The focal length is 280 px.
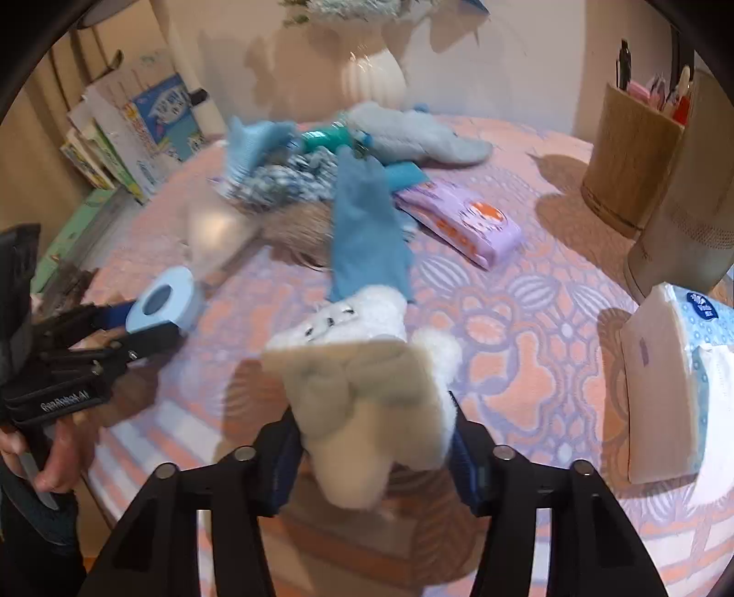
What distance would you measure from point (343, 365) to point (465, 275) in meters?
0.099

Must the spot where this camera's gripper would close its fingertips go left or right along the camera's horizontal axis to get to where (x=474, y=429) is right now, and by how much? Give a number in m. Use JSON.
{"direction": "right", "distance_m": 0.035}

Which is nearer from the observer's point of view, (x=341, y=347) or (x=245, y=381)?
(x=341, y=347)

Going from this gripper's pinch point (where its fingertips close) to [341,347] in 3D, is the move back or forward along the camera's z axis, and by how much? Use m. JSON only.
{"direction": "back", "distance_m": 0.026}

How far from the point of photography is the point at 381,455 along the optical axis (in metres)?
0.093

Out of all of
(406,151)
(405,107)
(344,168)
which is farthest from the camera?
(405,107)

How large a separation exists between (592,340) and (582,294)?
3.1 cm

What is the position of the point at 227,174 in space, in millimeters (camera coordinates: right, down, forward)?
(-98, -104, 157)

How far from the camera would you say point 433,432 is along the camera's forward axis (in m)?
0.092

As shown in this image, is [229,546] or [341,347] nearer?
[229,546]

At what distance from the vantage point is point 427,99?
1.032 ft

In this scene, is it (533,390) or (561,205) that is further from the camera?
(561,205)

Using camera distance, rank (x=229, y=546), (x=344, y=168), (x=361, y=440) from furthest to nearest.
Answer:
(x=344, y=168)
(x=361, y=440)
(x=229, y=546)

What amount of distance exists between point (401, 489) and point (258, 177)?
0.189 meters

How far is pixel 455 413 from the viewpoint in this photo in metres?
0.099

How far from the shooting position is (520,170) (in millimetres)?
209

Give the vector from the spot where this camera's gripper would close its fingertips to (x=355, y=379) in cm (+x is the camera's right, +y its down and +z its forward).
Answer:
(-0.6, -1.8, -3.3)

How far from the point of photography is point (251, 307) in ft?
0.574

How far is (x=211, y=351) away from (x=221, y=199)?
0.110m

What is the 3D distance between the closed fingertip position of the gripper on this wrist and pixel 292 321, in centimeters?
7.0

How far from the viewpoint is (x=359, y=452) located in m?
0.093

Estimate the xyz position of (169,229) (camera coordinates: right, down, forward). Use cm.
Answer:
(-23.8, -11.4, 26.1)

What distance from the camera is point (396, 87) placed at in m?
0.266

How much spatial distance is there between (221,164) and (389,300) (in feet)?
1.229

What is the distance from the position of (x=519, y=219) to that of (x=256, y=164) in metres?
0.188

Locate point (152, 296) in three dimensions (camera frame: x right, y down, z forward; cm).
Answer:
(-17.0, -2.2, 17.2)

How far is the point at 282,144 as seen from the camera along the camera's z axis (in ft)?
0.523
